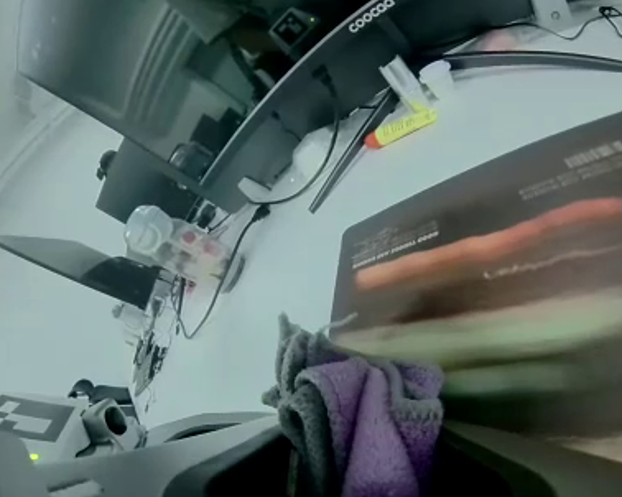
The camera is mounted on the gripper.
depth of point (201, 132) (inches): 12.1
depth of point (167, 428) (inches): 5.6
depth of point (479, 436) (inches): 2.1
